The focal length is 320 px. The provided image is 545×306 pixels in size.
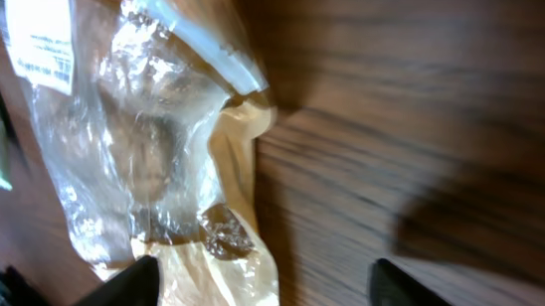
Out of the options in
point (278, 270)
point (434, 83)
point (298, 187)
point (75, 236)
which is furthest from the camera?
point (75, 236)

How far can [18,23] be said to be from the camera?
0.110 meters

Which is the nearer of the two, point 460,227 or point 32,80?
point 460,227

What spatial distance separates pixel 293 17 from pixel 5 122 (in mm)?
262

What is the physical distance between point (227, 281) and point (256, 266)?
1.5cm

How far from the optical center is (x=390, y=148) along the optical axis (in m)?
0.088

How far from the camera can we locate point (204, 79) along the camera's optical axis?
0.092m

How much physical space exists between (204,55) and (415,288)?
3.05 inches

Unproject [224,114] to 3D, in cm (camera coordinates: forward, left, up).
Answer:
(9.8, 1.5, 1.2)

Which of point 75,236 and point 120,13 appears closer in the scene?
point 120,13

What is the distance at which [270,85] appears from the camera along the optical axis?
0.101 metres

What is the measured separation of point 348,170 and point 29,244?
0.400 metres

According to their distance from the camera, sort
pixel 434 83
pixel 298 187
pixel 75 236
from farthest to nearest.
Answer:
1. pixel 75 236
2. pixel 298 187
3. pixel 434 83

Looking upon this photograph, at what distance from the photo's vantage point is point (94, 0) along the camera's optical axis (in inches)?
3.62

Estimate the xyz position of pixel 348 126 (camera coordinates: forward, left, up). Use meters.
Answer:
(0.092, -0.022, 0.007)

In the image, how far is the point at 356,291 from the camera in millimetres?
115

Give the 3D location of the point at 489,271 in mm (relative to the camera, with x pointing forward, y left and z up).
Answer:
(87, -58, -32)

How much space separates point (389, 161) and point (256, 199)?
2.13 inches

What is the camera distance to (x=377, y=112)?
0.086 m

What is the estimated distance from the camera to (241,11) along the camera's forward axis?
0.315 ft

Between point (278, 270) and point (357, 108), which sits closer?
point (357, 108)

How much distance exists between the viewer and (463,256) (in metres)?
0.089

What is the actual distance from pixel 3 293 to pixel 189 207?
0.508 meters
